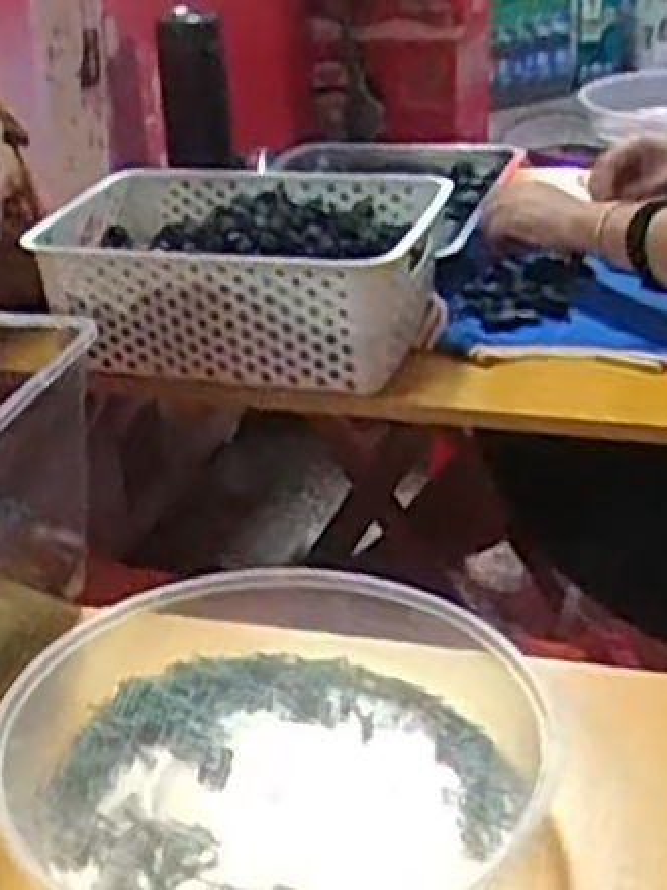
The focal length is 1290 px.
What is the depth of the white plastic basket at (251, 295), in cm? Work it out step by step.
Endpoints: (20, 244), (434, 255)
Physical size ~ 34.6 cm
Apparent size = sqrt((434 - 20)**2 + (255 - 244)**2) = 414 px
Depth = focal length * physical size / apparent size = 1290 * 34.6 / 414 = 107.8 cm
